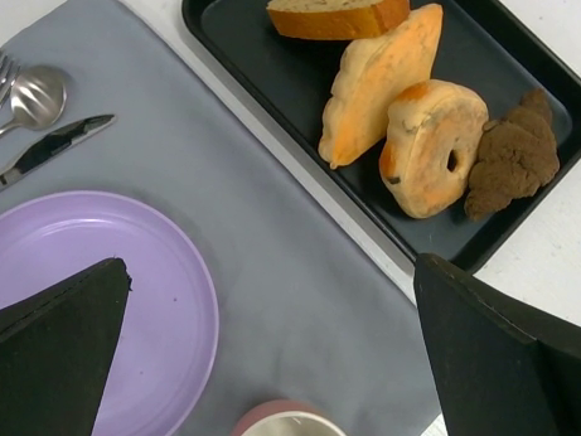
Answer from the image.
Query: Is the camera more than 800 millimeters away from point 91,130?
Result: Nope
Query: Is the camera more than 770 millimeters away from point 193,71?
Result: Nope
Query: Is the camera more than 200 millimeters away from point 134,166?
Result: Yep
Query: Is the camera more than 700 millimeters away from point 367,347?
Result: Nope
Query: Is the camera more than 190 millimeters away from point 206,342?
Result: Yep
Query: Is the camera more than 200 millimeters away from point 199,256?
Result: Yep
